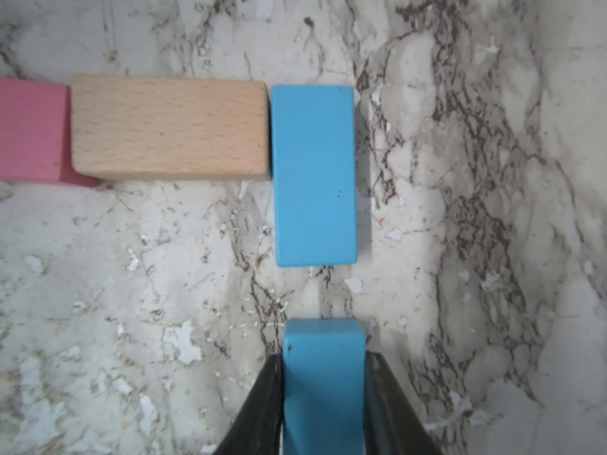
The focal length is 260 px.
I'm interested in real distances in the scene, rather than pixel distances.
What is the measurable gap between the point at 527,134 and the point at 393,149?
0.198 ft

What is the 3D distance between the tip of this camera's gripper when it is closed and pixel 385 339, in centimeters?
2.9

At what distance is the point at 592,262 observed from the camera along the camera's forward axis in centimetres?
10.6

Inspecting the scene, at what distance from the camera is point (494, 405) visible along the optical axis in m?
0.105

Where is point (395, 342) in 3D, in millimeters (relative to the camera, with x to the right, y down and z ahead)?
(38, 44, 103)

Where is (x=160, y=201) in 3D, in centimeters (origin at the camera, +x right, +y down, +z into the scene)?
(-5.3, -0.9, 9.9)

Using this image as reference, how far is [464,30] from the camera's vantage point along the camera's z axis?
10.2 cm

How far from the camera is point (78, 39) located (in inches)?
3.82

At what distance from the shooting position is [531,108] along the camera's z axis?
0.341ft

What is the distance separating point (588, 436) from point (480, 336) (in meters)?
0.069

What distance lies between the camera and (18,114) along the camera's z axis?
3.26 inches

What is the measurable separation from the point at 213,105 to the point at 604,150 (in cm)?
16.5

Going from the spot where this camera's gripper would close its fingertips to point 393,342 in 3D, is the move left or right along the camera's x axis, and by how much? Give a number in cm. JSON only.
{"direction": "right", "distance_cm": 3.1}

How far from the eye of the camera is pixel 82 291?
0.322 feet

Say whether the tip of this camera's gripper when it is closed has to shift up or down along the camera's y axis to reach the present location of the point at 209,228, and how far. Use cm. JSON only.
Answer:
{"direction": "up", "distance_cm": 5.0}

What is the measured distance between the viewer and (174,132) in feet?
0.278

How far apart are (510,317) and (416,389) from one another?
0.050 m

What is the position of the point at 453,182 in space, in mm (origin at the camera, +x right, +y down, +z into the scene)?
(63, -18, 103)

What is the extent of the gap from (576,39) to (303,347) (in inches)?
6.60

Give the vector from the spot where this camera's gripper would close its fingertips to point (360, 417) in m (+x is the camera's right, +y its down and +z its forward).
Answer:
(0.014, 0.011, -0.007)

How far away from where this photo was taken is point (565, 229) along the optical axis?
10.5 centimetres

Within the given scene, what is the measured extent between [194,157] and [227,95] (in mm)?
22
